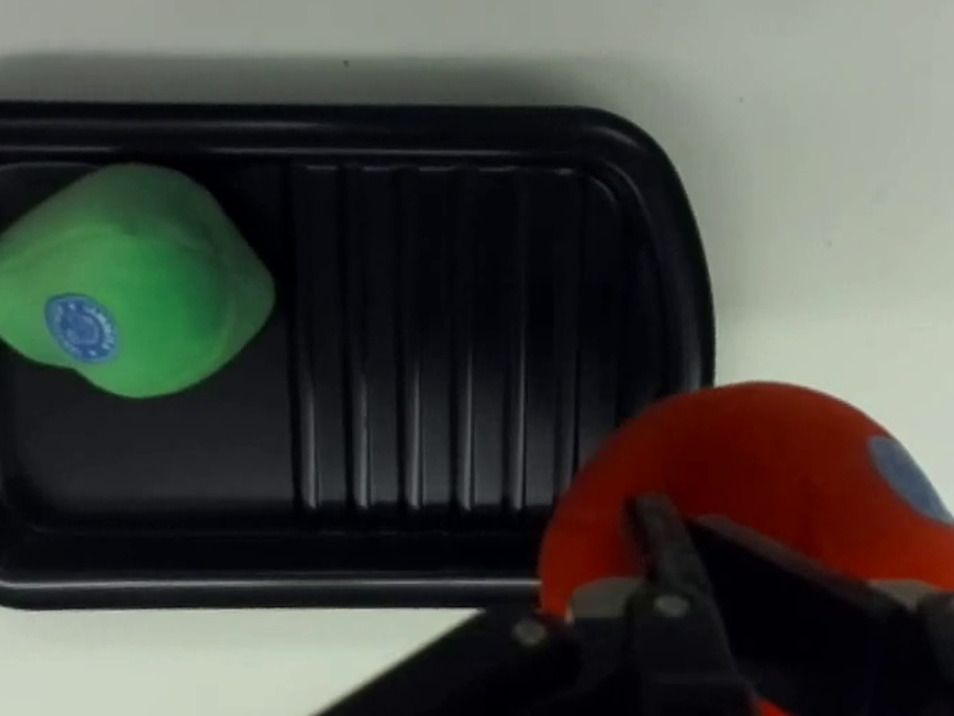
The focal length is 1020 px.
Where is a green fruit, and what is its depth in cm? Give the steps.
Position in the image: (123, 273)
Opposite edges: (46, 199), (202, 382)
Span in pixels = √((202 − 46)² + (382 − 199)²) = 240 px
Actual span ≈ 6.4 cm
Distance = focal length × actual span ÷ span in pixels = 1020 × 6.4 ÷ 240 = 27.2 cm
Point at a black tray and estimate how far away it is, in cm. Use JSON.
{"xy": [429, 346], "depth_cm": 33.1}
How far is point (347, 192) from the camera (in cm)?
31.7
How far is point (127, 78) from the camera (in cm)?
31.5
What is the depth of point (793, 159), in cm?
32.5
